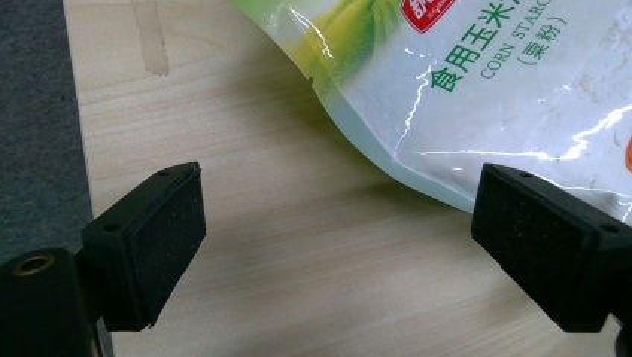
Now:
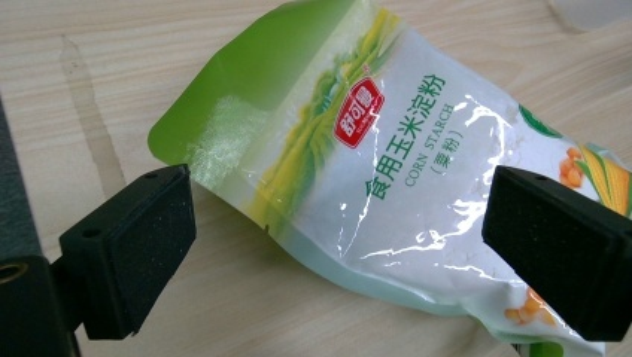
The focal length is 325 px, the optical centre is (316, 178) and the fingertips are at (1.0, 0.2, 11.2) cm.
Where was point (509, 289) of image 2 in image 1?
[611, 203]
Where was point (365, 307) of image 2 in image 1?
[419, 223]
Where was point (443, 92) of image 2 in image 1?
out of view
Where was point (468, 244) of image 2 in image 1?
[559, 143]
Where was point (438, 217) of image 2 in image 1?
[522, 112]
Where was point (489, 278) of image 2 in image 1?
[582, 189]
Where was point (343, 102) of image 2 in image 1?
out of view
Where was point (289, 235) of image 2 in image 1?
[336, 101]
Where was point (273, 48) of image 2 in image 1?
out of view
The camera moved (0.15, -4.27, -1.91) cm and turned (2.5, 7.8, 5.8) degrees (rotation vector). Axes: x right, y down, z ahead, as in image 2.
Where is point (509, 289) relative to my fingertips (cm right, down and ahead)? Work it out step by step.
Same point in image 1: (611, 203)
Lens distortion: small
Corrected for the turn = (611, 203) rotated by (-2.5, -7.8, -5.8) degrees = (541, 189)
Parallax in y = 189 - 289 = -100 px
Pixels from centre = 189 - 178 = 11 px
Depth = (focal length * move down - pixels from centre * move ahead) / parallax = (325 * (-4.27) - 11 * (-1.91)) / (-100) = (-1387.75 - (-21.01)) / (-100) = -1366.74 / (-100) = 13.7 cm
Right of the camera = (x - centre x) * depth / focal length = (509 - 316) * 13.7 / 325 = 8.1 cm
Down from the camera = (y - centre y) * depth / focal length = (289 - 178) * 13.7 / 325 = 4.7 cm
From the fingertips = (right, down, depth) - fingertips = (8.1, 4.7, 13.7) - (1.0, 0.2, 11.2) = (7.1, 4.5, 2.5) cm
Is that point where the fingertips would close? no
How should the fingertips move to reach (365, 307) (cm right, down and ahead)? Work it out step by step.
Same point in image 1: (419, 223)
Lens distortion: small
Corrected for the turn = (419, 223) rotated by (-2.5, -7.8, -5.8) degrees = (377, 228)
Parallax in y = 228 - 307 = -79 px
Pixels from centre = 228 - 178 = 50 px
Depth = (focal length * move down - pixels from centre * move ahead) / parallax = (325 * (-4.27) - 50 * (-1.91)) / (-79) = (-1387.75 - (-95.5)) / (-79) = -1292.25 / (-79) = 16.4 cm
Right of the camera = (x - centre x) * depth / focal length = (365 - 316) * 16.4 / 325 = 2.5 cm
Down from the camera = (y - centre y) * depth / focal length = (307 - 178) * 16.4 / 325 = 6.5 cm
From the fingertips = (right, down, depth) - fingertips = (2.5, 6.5, 16.4) - (1.0, 0.2, 11.2) = (1.5, 6.3, 5.2) cm
Is that point where the fingertips would close? no
